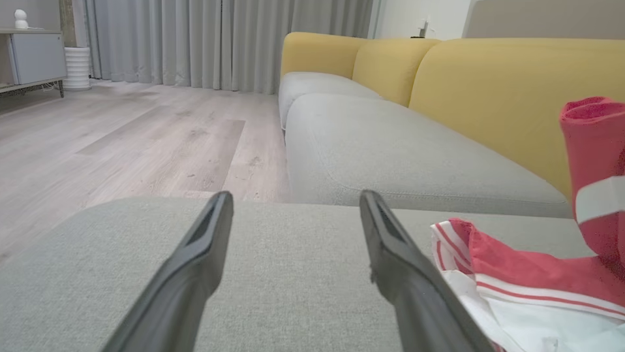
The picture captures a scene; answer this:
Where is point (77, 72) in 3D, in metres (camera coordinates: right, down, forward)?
(-1.987, -0.883, 2.550)

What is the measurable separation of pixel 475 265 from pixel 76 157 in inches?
63.39

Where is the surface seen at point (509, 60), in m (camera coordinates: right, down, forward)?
(0.597, -0.352, 0.986)

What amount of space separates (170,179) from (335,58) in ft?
6.113

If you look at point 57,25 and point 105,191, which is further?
point 57,25

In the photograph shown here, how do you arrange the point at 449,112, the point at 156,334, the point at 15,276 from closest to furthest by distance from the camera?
1. the point at 156,334
2. the point at 15,276
3. the point at 449,112

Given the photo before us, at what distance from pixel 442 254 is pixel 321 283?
0.114 metres

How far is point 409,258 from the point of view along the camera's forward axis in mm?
78

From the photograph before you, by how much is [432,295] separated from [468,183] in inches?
25.63

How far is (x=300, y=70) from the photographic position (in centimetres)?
269.1

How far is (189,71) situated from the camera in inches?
132.01

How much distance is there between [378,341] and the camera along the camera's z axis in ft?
0.754

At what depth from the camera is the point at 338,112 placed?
1.112m

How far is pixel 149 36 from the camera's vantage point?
316.9 cm

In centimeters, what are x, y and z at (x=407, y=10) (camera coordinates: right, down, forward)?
(72.8, -127.9, 247.8)

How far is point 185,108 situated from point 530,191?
2.376 m

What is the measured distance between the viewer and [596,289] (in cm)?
26.1

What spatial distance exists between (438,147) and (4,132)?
205.0 cm

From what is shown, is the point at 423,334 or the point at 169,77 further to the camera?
the point at 169,77

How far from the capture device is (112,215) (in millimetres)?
366

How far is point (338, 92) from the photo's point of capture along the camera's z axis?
5.410 ft

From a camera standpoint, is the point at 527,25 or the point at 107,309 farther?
the point at 527,25

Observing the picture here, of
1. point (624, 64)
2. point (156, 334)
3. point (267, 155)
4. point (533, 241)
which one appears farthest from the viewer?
point (267, 155)
